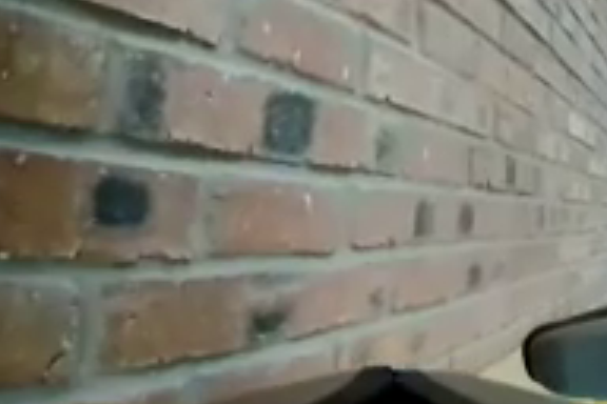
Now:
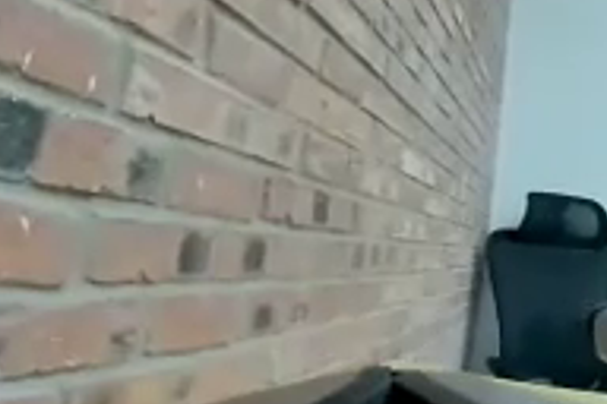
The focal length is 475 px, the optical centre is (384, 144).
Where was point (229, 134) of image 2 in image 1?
[442, 108]
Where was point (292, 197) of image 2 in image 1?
[490, 163]
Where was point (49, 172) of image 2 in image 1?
[320, 153]
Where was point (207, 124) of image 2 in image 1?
[426, 101]
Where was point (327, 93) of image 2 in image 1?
[508, 63]
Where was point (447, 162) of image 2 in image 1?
[604, 122]
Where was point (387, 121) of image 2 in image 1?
[555, 86]
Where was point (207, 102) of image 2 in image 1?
[424, 81]
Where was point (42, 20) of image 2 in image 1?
[303, 20]
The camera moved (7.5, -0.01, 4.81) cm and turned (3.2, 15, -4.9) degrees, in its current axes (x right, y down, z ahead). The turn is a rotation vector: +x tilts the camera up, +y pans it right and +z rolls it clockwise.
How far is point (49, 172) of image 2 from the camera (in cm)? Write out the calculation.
Same point in image 1: (320, 153)
Lens distortion: too large to triangulate
Depth by eye ≈ 25.3 cm
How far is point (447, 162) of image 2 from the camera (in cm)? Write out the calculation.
Same point in image 1: (604, 122)
Lens distortion: too large to triangulate
Depth by eye ≈ 112.1 cm
